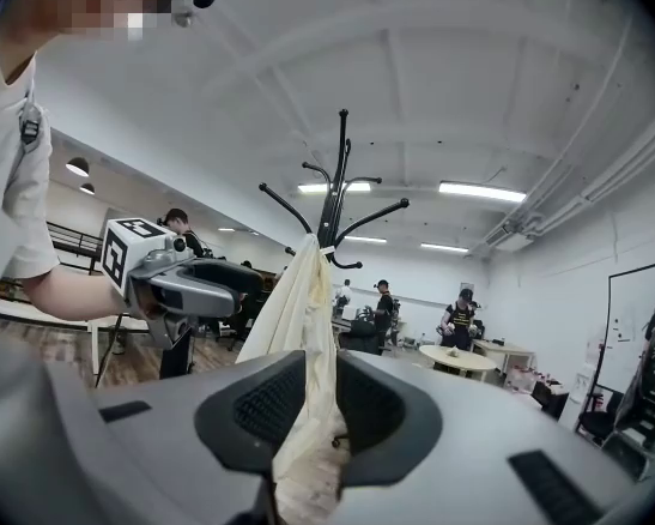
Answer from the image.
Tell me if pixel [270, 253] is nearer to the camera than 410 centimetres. No.
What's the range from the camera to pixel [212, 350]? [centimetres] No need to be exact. 228 centimetres.
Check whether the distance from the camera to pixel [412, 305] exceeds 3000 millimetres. Yes.
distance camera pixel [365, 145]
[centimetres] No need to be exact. 267 centimetres.
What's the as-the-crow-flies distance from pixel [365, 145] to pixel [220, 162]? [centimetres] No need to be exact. 270 centimetres.
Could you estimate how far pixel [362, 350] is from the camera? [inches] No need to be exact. 64 inches.
